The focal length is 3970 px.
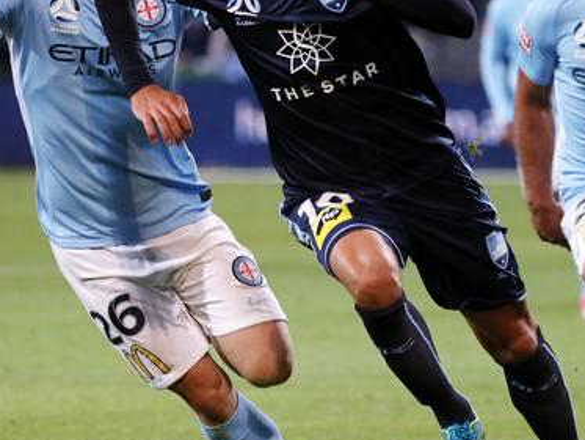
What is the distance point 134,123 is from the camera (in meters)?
13.4

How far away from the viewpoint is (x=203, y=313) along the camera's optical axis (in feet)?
43.6

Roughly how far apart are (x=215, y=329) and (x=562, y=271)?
1669cm

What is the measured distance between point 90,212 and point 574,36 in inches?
81.0

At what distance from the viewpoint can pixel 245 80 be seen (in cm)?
4482

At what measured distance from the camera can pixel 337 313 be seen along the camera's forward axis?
25.1 meters

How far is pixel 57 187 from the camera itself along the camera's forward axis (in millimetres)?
13449

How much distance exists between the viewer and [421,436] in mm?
17079

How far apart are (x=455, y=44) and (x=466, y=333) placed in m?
21.4

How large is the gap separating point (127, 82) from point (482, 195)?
123 cm

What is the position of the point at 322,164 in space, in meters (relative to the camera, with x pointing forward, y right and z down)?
(12.76, 0.10, -0.18)

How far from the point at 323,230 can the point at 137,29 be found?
0.96 metres

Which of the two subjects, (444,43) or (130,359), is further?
(444,43)

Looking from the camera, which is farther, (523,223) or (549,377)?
(523,223)

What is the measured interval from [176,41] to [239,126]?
103 ft

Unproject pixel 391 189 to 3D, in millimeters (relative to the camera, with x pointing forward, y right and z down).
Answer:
(12650, 315, -97)

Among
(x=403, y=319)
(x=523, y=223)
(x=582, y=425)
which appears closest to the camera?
(x=403, y=319)

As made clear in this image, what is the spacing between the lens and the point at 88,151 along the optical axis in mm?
13354

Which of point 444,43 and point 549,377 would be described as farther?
point 444,43

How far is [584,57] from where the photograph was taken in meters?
14.3

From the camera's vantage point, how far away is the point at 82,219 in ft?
44.0

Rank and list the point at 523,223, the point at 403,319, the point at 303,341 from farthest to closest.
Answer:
the point at 523,223 → the point at 303,341 → the point at 403,319

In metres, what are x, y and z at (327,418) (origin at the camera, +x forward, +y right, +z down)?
(17.90, 0.16, 0.89)
